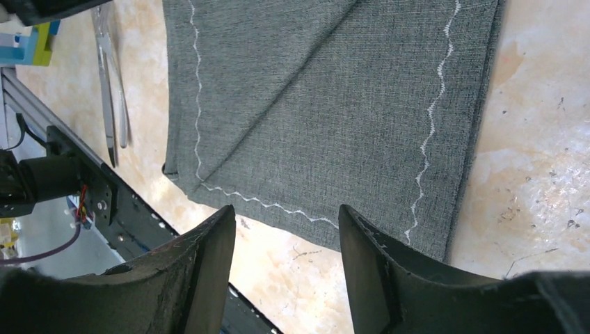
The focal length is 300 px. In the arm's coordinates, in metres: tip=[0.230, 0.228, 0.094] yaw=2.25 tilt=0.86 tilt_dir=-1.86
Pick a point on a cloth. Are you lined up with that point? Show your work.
Cloth: pixel (328, 90)
Where the gripper would land if lowered vertically: (349, 180)
Offset right in the image: about -0.016 m
Offset up in the image: about 0.063 m
Image right, in the arm's axes = (cos(yaw), sin(yaw)) = (cos(2.25), sin(2.25)) = (-0.628, 0.778)
Image up, in the arm's axes = (-sin(yaw), cos(yaw)) = (-0.778, -0.628)
Move = offset right * image right + offset up * image up = -0.016 * (-0.628, 0.778) + 0.063 * (-0.778, -0.628) = (-0.039, -0.052) m
New position = tip + move = (0.230, 0.228) + (-0.039, -0.052) = (0.191, 0.176) m
Distance to move = sqrt((-0.039)^2 + (-0.052)^2) = 0.065 m
Lined up (within 0.02 m)? 0.065 >= 0.02, so no
